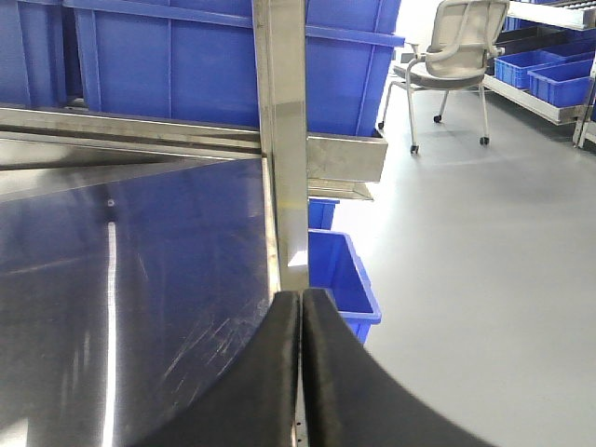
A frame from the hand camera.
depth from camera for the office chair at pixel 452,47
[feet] 8.6 feet.
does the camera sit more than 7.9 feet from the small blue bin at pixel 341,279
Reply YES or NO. NO.
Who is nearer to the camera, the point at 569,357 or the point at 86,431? The point at 86,431.
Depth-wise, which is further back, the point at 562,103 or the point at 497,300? The point at 562,103.
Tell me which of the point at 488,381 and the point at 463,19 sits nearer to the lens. The point at 488,381.
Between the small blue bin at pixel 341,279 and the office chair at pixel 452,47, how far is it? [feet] 6.3 feet.
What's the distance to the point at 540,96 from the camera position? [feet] 10.0 feet.
